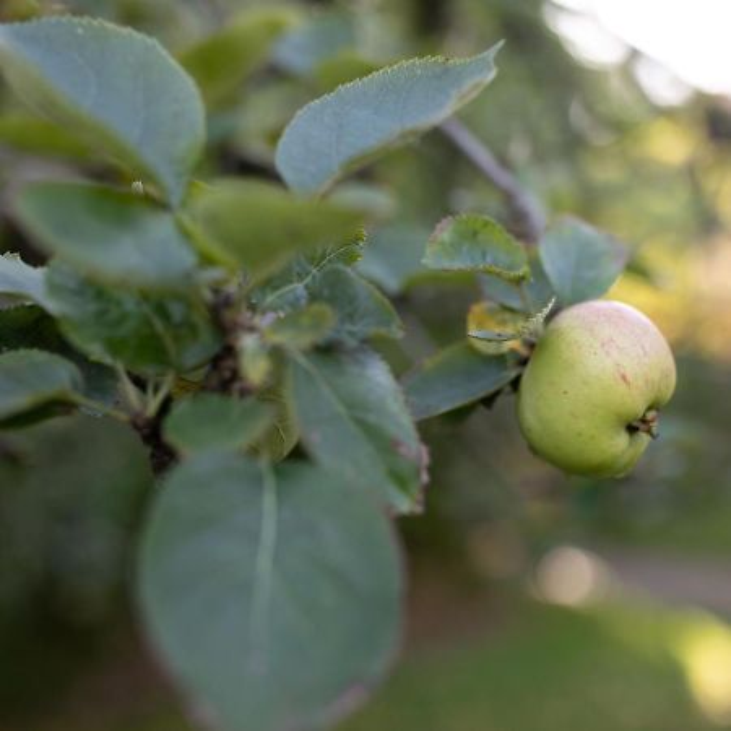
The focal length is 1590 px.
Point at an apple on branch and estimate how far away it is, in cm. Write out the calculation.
Position in the image: (595, 389)
Edges: (567, 471), (624, 304)
Size in pixels = √((624 - 567)² + (471 - 304)²) = 176 px
Actual size ≈ 5.8 cm
Distance from the camera = focal length × actual size / size in pixels = 1590 × 5.8 / 176 = 52.4 cm
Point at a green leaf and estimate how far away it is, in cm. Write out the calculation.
Position in the image: (376, 116)
Edges: (276, 166), (497, 49)
Size in pixels = √((497 - 276)² + (166 - 49)²) = 250 px
Actual size ≈ 7.3 cm
Distance from the camera = focal length × actual size / size in pixels = 1590 × 7.3 / 250 = 46.4 cm
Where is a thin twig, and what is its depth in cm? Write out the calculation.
Position in the image: (499, 179)
Edges: (449, 119), (541, 233)
Size in pixels = √((541 - 449)² + (233 - 119)²) = 146 px
Actual size ≈ 6.8 cm
Distance from the camera = focal length × actual size / size in pixels = 1590 × 6.8 / 146 = 74.1 cm
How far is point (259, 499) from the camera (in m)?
0.407
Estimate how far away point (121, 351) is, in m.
0.443
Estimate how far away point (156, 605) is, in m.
0.375
